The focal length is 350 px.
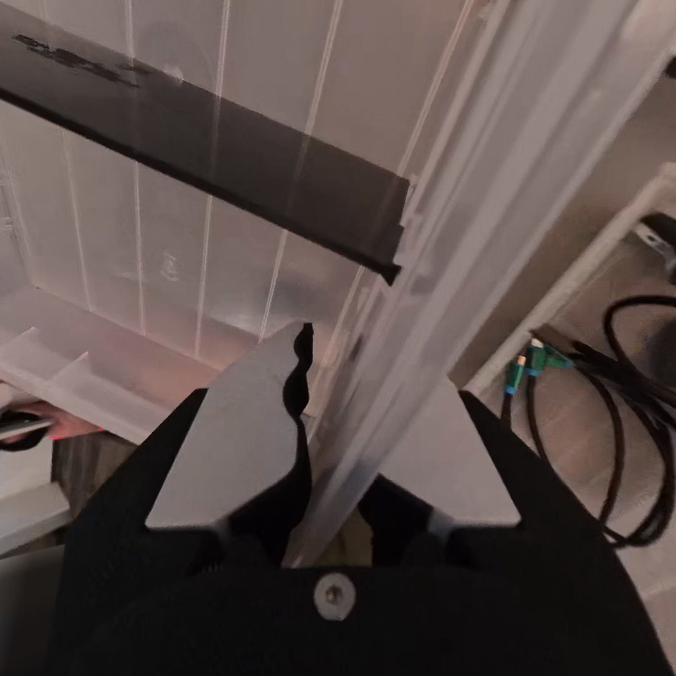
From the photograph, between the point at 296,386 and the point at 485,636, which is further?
the point at 296,386

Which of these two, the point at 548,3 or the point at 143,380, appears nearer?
the point at 548,3

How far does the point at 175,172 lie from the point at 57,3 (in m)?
0.114

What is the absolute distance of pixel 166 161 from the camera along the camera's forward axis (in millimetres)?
84

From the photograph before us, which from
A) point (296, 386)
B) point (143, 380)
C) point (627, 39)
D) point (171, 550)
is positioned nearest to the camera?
point (627, 39)

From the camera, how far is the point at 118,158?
0.508 feet

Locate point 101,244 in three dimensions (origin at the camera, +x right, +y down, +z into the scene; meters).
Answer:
(-0.117, -0.046, 0.178)

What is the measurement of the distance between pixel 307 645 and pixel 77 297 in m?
0.217

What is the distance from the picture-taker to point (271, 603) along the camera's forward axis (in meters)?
0.048

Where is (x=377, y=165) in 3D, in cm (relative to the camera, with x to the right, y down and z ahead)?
(1.5, -6.5, 13.6)

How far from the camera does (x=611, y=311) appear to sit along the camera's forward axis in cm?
30.9

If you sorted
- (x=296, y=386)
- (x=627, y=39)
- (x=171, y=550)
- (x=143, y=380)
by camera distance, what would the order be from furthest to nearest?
(x=143, y=380), (x=296, y=386), (x=171, y=550), (x=627, y=39)

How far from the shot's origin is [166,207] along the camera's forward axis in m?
0.163

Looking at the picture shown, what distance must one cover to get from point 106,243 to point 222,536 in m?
0.169

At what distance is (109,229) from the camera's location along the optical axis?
0.566 ft

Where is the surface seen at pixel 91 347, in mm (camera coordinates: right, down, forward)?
(-136, 6, 196)

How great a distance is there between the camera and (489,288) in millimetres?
47

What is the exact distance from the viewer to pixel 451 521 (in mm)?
62

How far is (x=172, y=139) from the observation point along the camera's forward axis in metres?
0.090

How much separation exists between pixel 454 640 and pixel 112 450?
10.653 ft

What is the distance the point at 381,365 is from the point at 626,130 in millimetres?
403

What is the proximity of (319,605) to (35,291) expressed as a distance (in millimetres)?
229

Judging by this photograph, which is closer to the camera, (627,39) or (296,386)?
(627,39)
